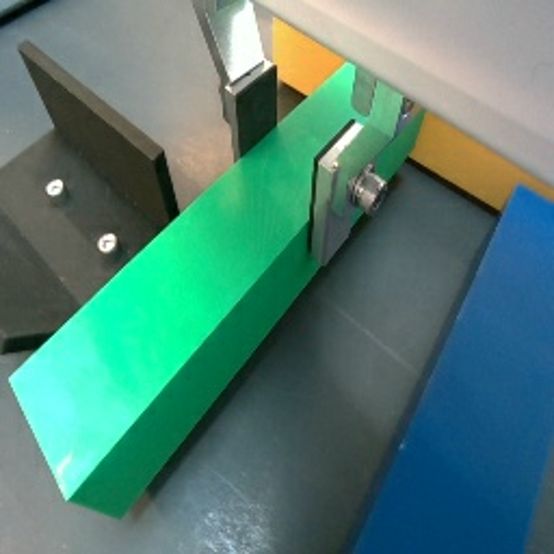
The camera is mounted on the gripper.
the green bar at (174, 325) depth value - 5 inches
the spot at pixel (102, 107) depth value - 6 inches
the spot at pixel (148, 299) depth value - 5 inches
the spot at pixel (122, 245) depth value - 7 inches
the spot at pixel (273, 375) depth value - 6 inches
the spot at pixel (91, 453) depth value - 4 inches
